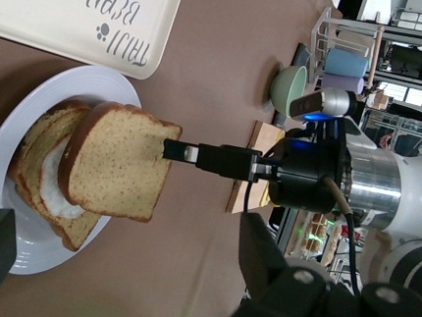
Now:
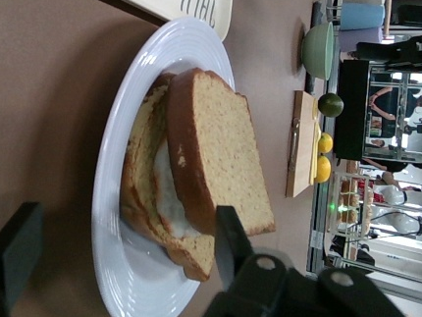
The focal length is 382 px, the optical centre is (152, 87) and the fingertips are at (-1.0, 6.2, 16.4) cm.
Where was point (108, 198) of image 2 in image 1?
out of view
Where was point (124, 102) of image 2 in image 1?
[14, 120]
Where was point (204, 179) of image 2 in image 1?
[70, 174]
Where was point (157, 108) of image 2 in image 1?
[52, 125]
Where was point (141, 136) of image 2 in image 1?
[34, 142]
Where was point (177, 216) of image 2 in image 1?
[54, 200]
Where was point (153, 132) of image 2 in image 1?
[46, 140]
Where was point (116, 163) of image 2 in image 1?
[4, 156]
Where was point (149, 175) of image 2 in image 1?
[37, 168]
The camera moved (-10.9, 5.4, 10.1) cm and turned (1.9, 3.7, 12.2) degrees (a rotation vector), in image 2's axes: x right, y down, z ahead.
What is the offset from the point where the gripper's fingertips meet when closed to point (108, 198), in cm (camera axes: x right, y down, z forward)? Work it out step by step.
In image 1: out of view, so can't triangulate
Depth by eye ≈ 19.9 cm
Right of the camera = (x − centre x) × depth ÷ focal length = (108 − 152) × 19.9 ÷ 382 = -2.3 cm
Down from the camera = (y − centre y) × depth ÷ focal length = (198 − 87) × 19.9 ÷ 382 = 5.8 cm
From the fingertips = (right, down, depth) − fingertips = (-2.3, 5.8, 19.9) − (-1.0, 6.2, 16.4) = (-1.3, -0.4, 3.5) cm
Would the fingertips close on that exact spot? no
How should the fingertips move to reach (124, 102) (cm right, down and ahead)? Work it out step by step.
In image 1: (14, 120)
Lens distortion: small
Without the rotation = (14, 120) rotated by (-1.9, -3.7, -12.2) degrees = (-3, 166)
Shift in x = -3 − 124 = -127 px
Pixels from centre = -3 − 152 = -155 px
Depth = (focal length × move right − pixels from centre × move ahead) ÷ shift = (382 × (-10.9) − (-155) × 10.1) ÷ (-127) = (-4163.8 − (-1565.5)) ÷ (-127) = -2598.3 ÷ (-127) = 20.5 cm
Right of the camera = (x − centre x) × depth ÷ focal length = (124 − 152) × 20.5 ÷ 382 = -1.5 cm
Down from the camera = (y − centre y) × depth ÷ focal length = (102 − 87) × 20.5 ÷ 382 = 0.8 cm
From the fingertips = (right, down, depth) − fingertips = (-1.5, 0.8, 20.5) − (-1.0, 6.2, 16.4) = (-0.5, -5.4, 4.1) cm
Would the fingertips close on that exact spot? no
